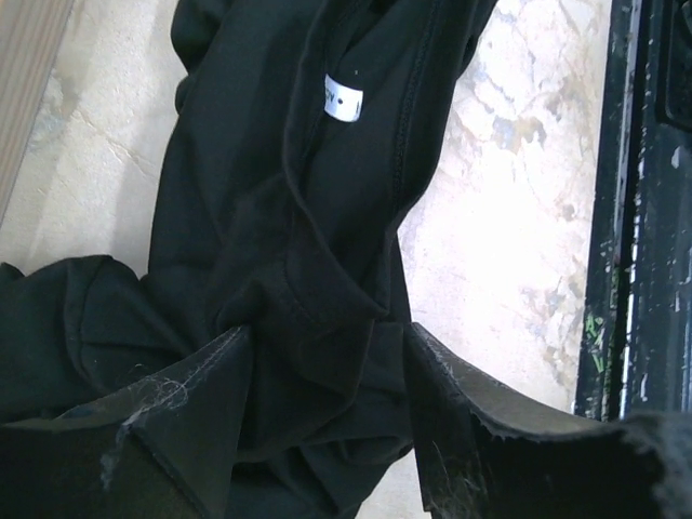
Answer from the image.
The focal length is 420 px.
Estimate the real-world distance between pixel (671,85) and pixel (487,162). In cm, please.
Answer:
19.6 cm
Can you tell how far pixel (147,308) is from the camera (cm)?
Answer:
15.0 cm
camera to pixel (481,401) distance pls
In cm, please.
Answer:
8.1 cm
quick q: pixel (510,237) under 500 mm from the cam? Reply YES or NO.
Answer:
YES
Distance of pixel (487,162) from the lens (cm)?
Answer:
29.4 cm
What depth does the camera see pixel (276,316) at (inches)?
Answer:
6.0 in
